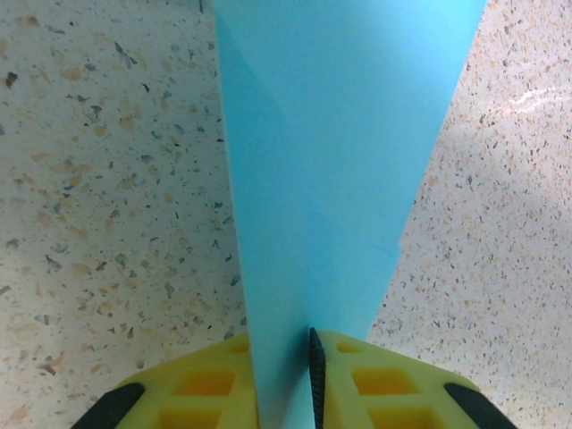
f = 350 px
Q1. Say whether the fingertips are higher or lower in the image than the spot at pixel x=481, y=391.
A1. higher

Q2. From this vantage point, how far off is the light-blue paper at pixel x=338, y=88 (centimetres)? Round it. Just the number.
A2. 11

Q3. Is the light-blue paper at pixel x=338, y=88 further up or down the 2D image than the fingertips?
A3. up

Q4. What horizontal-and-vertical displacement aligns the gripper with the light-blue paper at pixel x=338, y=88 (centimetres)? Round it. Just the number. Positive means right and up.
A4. [1, 6]

